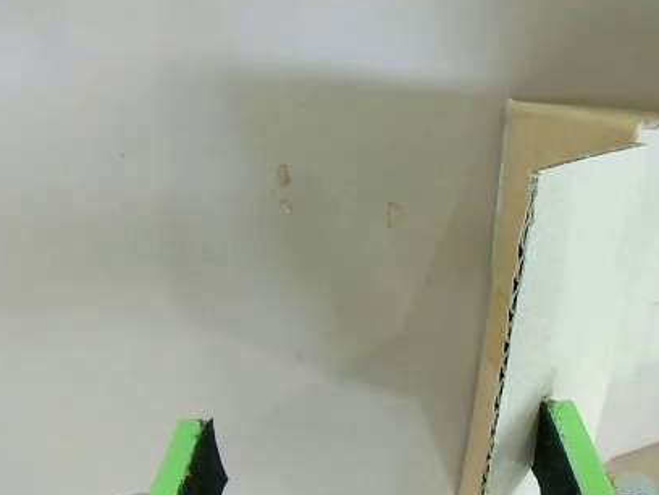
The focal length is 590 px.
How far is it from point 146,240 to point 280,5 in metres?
0.12

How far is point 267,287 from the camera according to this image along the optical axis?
0.29m

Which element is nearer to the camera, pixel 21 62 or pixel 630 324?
pixel 21 62

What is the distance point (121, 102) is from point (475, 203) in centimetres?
18.0

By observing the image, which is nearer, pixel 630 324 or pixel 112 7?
pixel 112 7

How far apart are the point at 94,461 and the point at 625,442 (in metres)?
0.31

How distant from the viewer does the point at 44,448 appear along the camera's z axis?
0.26 m

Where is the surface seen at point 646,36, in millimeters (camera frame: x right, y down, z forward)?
(178, -118, 281)

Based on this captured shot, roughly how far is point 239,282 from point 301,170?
0.204 feet

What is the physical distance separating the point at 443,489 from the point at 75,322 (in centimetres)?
23.1

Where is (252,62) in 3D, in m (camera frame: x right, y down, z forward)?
(-0.035, -0.085, 0.258)

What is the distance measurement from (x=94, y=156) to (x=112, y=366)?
10.2 centimetres

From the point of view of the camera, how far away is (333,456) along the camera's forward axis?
0.32 meters

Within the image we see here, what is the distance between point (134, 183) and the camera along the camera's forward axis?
25.3 cm

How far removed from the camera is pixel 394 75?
0.27 metres

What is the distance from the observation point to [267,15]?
25.4cm

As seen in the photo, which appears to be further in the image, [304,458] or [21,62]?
[304,458]

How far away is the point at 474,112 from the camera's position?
27.7cm

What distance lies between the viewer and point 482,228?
30.1 cm

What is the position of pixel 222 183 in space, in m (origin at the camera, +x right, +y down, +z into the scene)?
(-0.050, -0.030, 0.268)

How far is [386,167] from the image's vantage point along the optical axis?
27.7cm
